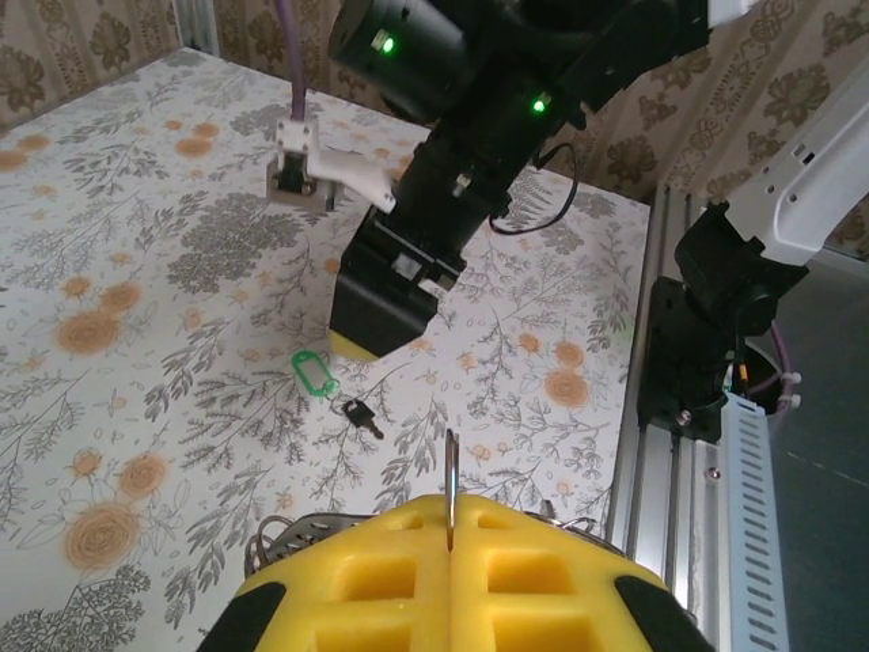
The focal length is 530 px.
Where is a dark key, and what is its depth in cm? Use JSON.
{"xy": [360, 414], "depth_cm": 41.3}
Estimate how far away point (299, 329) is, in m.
0.461
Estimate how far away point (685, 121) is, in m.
0.665
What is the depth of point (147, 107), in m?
0.649
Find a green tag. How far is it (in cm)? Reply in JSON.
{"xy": [318, 381], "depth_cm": 42.9}
